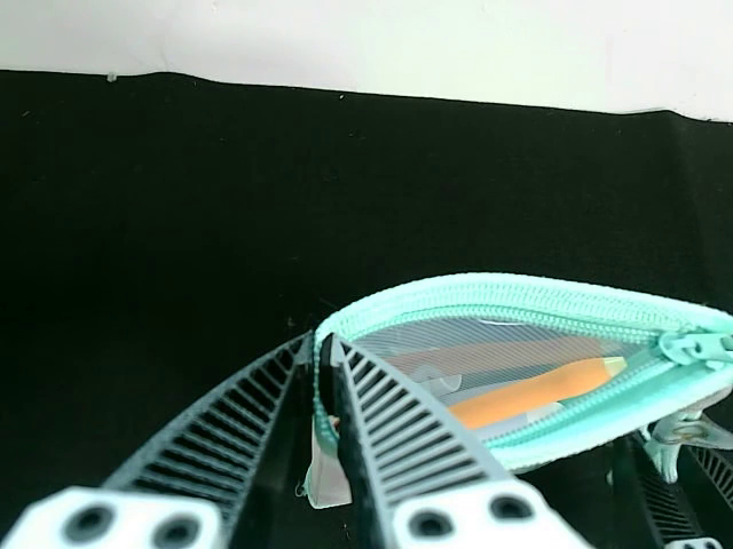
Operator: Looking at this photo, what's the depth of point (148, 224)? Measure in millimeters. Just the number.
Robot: 292
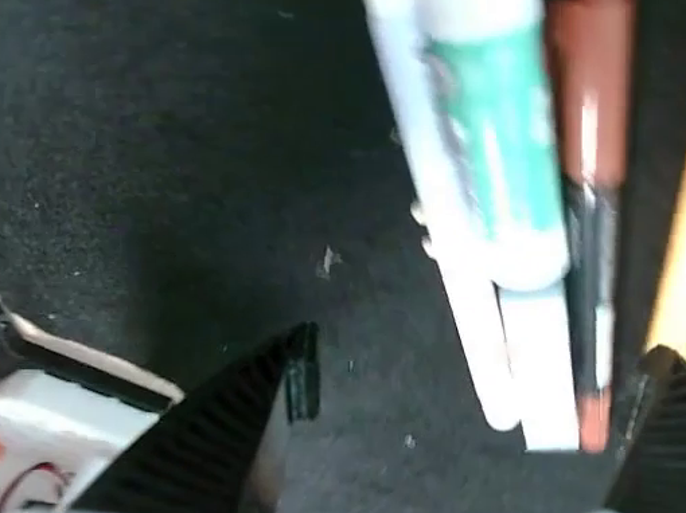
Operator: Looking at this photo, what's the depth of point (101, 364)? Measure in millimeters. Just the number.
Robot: 227
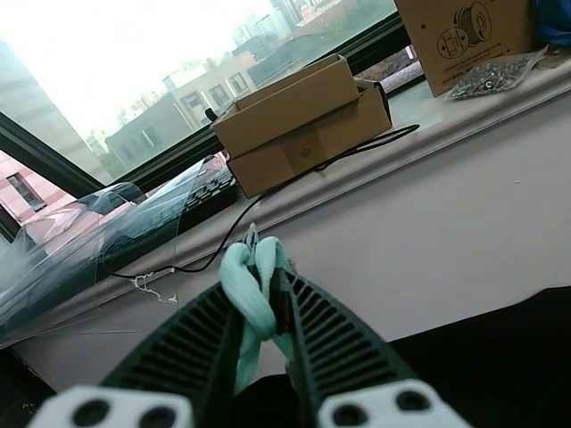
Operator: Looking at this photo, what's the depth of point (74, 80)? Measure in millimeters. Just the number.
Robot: 870
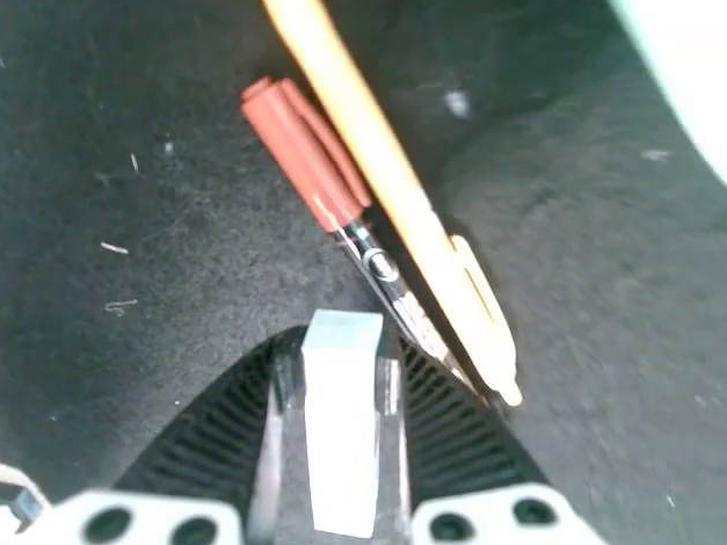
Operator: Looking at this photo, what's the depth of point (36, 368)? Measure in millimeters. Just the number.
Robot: 177
